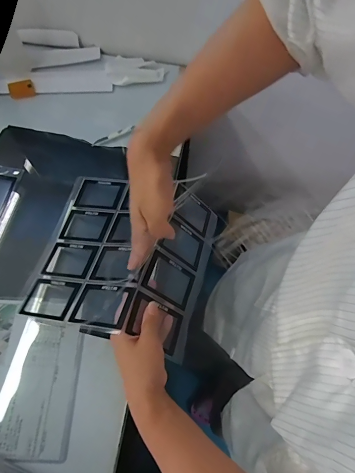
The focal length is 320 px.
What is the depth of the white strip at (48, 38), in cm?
73.6
